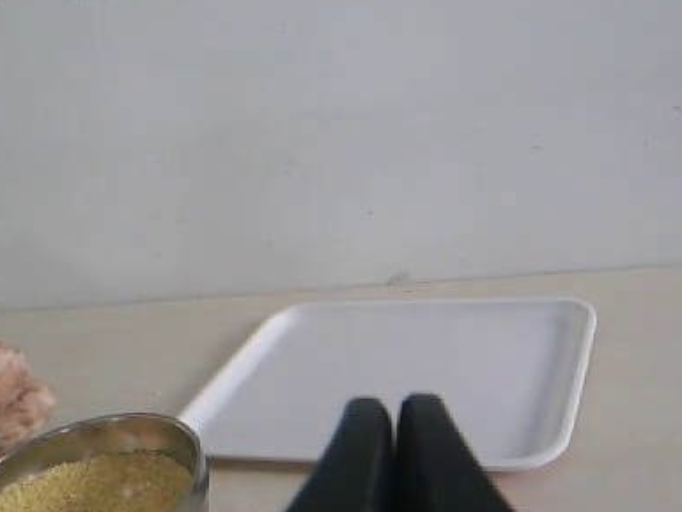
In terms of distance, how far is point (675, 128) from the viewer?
612 millimetres

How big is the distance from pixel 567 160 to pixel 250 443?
309 mm

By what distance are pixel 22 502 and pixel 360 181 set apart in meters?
0.345

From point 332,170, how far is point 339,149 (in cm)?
2.1

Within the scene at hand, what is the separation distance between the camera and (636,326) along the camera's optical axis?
59.0cm

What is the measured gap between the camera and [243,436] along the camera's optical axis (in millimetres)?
567

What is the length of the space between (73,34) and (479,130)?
326mm

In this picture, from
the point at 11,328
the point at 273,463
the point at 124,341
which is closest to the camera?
the point at 273,463

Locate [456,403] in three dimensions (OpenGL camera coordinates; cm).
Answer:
(7.2, -9.2, -54.9)

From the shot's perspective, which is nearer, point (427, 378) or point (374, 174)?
point (427, 378)

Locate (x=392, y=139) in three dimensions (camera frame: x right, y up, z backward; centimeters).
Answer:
(4.0, 9.1, -67.6)

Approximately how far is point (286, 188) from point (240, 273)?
9.9cm

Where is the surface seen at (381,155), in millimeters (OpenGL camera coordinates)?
(32, 80, -685)

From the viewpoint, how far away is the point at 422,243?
71.5 cm

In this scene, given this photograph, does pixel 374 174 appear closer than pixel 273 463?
No

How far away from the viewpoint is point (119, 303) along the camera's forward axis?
82.7 centimetres

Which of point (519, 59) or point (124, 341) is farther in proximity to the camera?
point (124, 341)

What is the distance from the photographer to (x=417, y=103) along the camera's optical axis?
0.655 m

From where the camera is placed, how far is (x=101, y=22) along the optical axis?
685mm

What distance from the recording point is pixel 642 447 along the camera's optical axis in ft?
1.546

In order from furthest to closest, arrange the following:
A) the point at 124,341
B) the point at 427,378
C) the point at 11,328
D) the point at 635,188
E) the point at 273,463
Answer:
the point at 11,328 > the point at 124,341 > the point at 635,188 > the point at 427,378 > the point at 273,463

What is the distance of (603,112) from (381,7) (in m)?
0.177

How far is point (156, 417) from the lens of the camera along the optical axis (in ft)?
1.605
